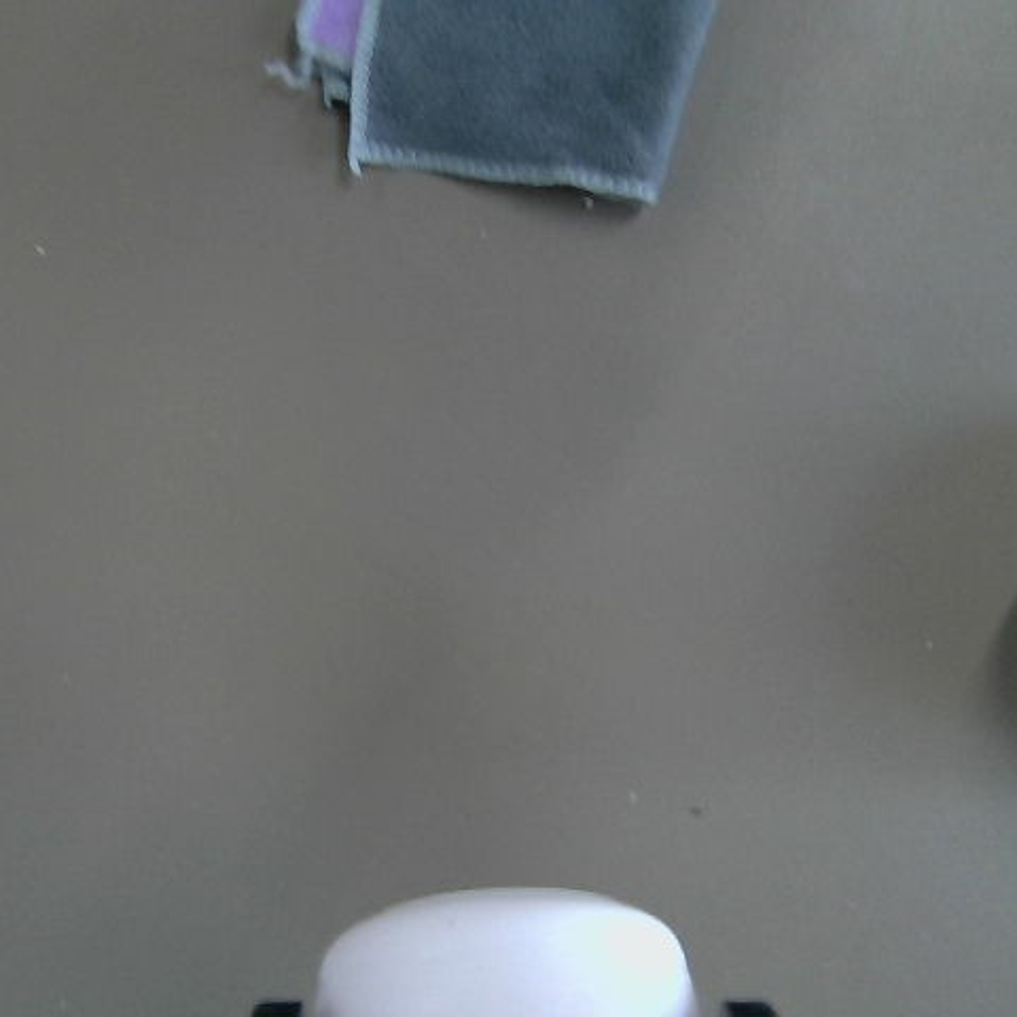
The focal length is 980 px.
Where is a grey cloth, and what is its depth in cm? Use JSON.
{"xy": [496, 90], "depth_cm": 32.3}
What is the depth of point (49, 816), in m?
0.369
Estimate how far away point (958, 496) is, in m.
0.342
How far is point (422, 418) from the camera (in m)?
0.346
